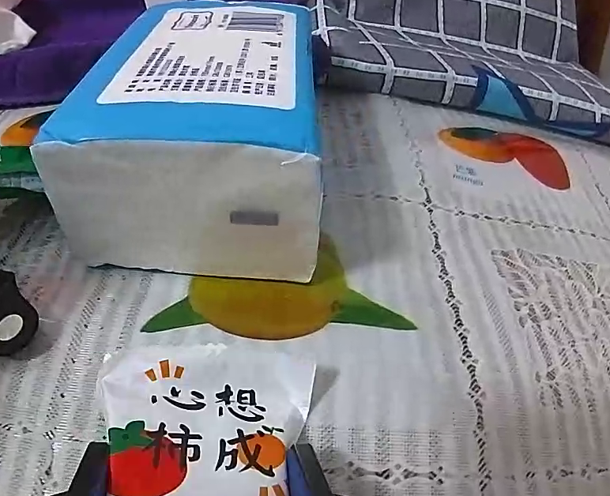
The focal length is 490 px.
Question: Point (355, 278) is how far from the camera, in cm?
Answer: Point (355, 278) sits about 17 cm away.

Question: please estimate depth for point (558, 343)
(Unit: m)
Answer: Around 0.16 m.

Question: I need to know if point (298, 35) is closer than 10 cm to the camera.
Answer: no

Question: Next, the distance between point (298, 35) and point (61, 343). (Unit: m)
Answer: They're about 0.16 m apart.

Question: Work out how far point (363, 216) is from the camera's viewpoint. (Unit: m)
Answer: It's about 0.20 m away.

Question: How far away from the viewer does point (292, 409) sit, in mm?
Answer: I'd say 128 mm.

